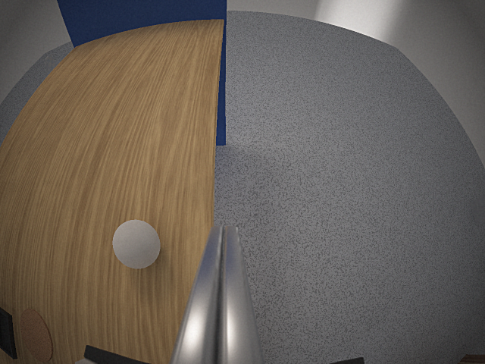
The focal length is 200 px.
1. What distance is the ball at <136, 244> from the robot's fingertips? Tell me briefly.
12.9 cm.
